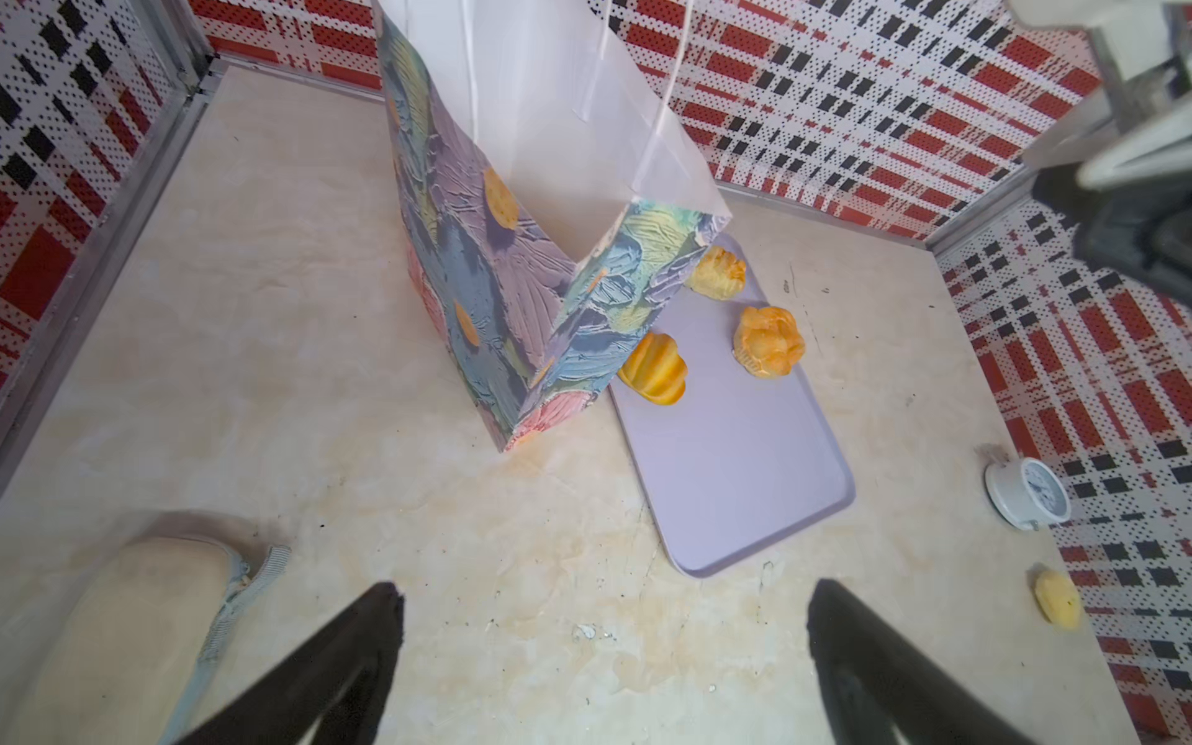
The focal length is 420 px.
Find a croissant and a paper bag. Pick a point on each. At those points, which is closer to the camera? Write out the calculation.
Croissant: pixel (655, 368), depth ~ 44.1 cm
Paper bag: pixel (510, 270), depth ~ 22.4 cm
Compare the depths: 22.4 < 44.1
Closer to the camera: paper bag
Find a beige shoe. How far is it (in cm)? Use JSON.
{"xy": [117, 632], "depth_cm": 24.6}
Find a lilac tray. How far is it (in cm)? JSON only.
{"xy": [742, 464], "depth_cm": 47.6}
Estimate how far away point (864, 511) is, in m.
0.51
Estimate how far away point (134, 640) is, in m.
0.25
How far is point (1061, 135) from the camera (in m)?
0.14
